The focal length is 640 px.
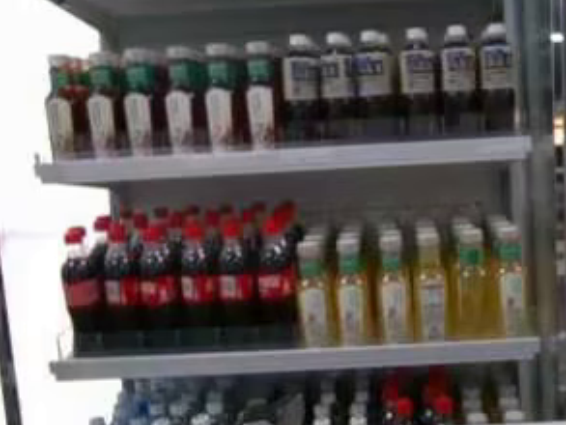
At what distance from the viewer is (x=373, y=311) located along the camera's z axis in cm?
116.5

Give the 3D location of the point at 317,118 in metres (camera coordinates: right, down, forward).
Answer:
(0.067, -0.169, 1.181)

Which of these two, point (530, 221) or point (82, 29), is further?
point (82, 29)

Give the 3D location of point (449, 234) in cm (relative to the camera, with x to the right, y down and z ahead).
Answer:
(32.3, 4.3, 120.8)

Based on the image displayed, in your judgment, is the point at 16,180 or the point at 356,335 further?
the point at 16,180

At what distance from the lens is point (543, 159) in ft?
3.336

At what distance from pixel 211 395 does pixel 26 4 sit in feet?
3.763

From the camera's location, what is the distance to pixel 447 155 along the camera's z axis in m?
1.099

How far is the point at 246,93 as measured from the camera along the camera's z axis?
1.196 metres

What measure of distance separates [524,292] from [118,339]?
0.750 meters

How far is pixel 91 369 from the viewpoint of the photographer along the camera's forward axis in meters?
1.220

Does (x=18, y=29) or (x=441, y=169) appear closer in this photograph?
(x=441, y=169)

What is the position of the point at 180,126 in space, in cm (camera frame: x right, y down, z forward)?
(-17.7, -15.2, 121.1)

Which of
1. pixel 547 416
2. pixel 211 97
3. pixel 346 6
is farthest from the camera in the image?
pixel 346 6

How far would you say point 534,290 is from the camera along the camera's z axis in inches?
42.80

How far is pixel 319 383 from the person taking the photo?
1386mm

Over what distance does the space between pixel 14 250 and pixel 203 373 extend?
96.2cm

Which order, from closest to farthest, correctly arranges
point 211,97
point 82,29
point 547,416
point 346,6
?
point 547,416 < point 211,97 < point 346,6 < point 82,29

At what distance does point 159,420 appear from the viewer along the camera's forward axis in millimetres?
1230

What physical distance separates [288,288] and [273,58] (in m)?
0.417

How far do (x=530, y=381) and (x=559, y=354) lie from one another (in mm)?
295

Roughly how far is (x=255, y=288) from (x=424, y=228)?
33.3 cm

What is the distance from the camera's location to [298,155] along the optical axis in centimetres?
114.8
